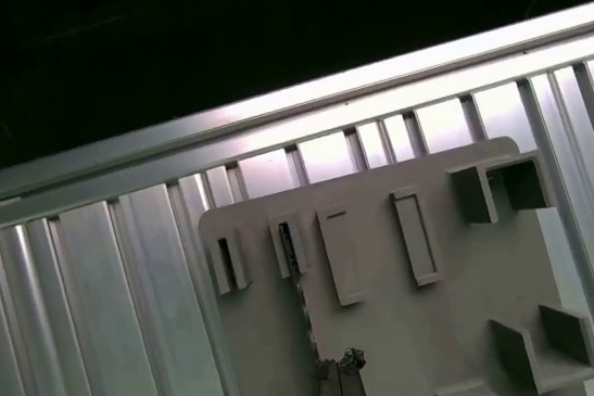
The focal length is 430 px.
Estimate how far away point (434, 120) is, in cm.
27.8
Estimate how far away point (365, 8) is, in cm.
102.9
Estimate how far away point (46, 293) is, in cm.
26.8
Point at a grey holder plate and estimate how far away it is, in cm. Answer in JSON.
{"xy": [407, 282], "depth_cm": 26.5}
